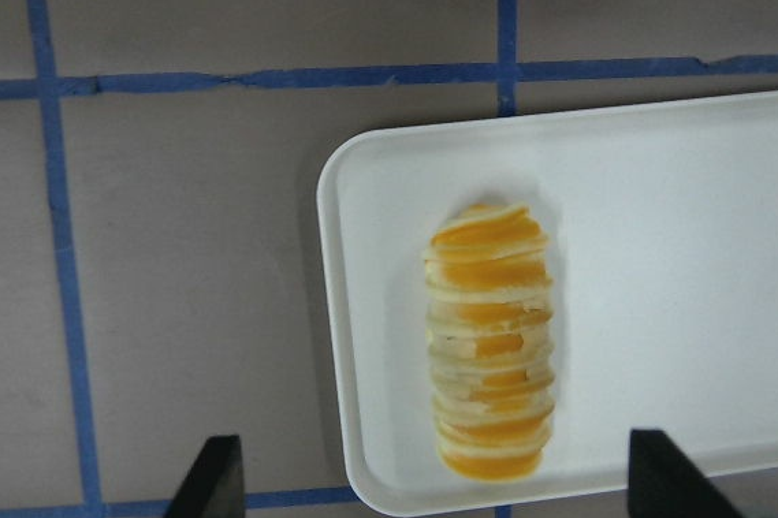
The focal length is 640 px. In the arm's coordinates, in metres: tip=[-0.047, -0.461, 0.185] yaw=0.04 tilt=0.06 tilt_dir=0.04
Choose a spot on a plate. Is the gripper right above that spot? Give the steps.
Plate: at (677, 208)
Going straight down, the gripper lands at: (384, 282)
Offset right in the image ≈ 0.164 m
Offset up in the image ≈ 0.037 m
Image right, in the arm's axes = (cos(yaw), sin(yaw)) = (cos(0.04), sin(0.04)) = (0.999, 0.040)
Image up, in the arm's axes = (-sin(yaw), cos(yaw)) = (-0.040, 0.999)
Move = offset right × image right + offset up × image up = 0.164 × (0.999, 0.040) + 0.037 × (-0.040, 0.999) = (0.162, 0.044) m
Target = tip + move = (-0.047, -0.461) + (0.162, 0.044) = (0.115, -0.417) m
Distance to move = √(0.162² + 0.044²) = 0.168 m
Lined up (within 0.02 m)? 0.168 ≥ 0.02, so no
